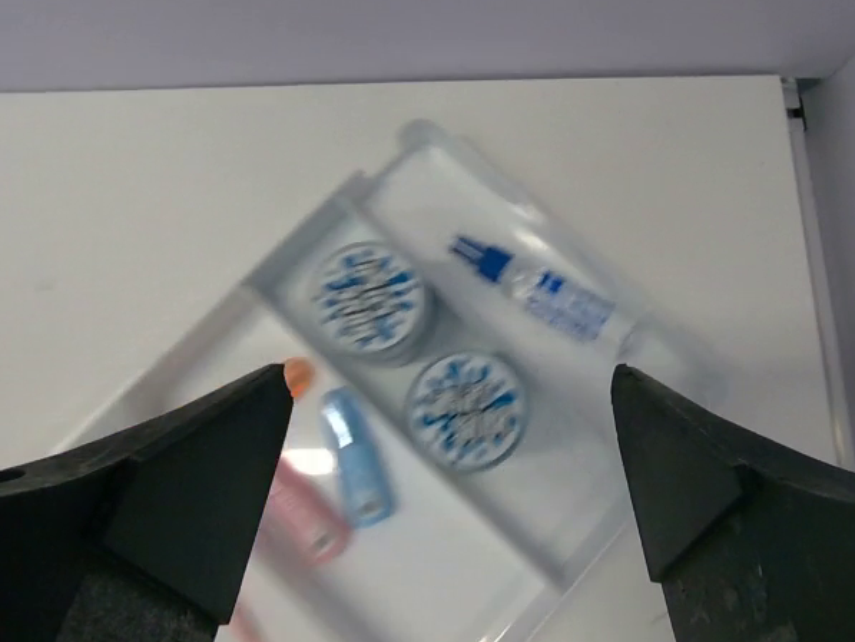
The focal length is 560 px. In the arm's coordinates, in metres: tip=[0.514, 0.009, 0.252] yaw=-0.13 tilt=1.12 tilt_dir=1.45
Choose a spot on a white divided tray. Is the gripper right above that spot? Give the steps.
White divided tray: at (479, 553)
Where the gripper would land: (467, 415)
Error right in the picture ≈ 0.005 m
Error up in the picture ≈ -0.079 m
Picture right, in the arm's axes = (cos(yaw), sin(yaw)) = (cos(-0.13), sin(-0.13)) = (0.992, -0.130)
Picture up, in the arm's axes = (-sin(yaw), cos(yaw)) = (0.130, 0.992)
Move = error right × picture right + error up × picture up = 0.005 × (0.992, -0.130) + (-0.079) × (0.130, 0.992) = (-0.005, -0.079) m
Goal = tip + move = (0.514, 0.009) + (-0.005, -0.079) = (0.509, -0.070) m
Distance to move = √((-0.005)² + (-0.079)²) = 0.079 m
Lined up (within 0.02 m)? 0.079 ≥ 0.02, so no
